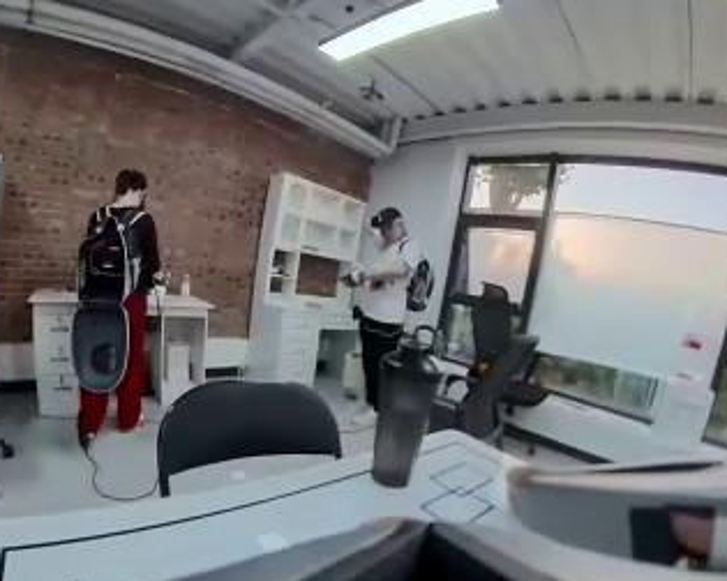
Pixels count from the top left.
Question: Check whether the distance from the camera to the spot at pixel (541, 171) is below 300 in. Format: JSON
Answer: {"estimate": true}

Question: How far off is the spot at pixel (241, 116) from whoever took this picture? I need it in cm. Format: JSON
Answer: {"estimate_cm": 312.2}

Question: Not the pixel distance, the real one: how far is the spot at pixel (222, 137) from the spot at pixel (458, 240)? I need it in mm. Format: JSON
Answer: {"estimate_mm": 2491}

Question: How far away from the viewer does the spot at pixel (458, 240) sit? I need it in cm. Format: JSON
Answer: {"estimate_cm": 365.7}

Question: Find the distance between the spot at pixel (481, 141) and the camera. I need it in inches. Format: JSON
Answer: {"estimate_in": 129.0}

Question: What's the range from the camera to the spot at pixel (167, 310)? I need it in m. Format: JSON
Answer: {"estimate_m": 2.352}

